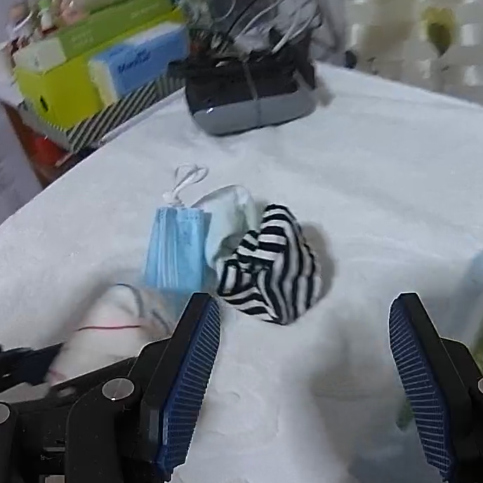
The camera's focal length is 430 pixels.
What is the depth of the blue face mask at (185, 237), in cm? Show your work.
Actual size ≈ 3.8 cm
Edge pixels: (150, 239), (206, 237)
Apparent size = √((206 - 150)² + (239 - 237)²) = 56 px
Distance = focal length · actual size / apparent size = 430 · 3.8 / 56 = 29.2 cm
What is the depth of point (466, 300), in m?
0.215
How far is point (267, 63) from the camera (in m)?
0.468
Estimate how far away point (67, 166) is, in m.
1.022
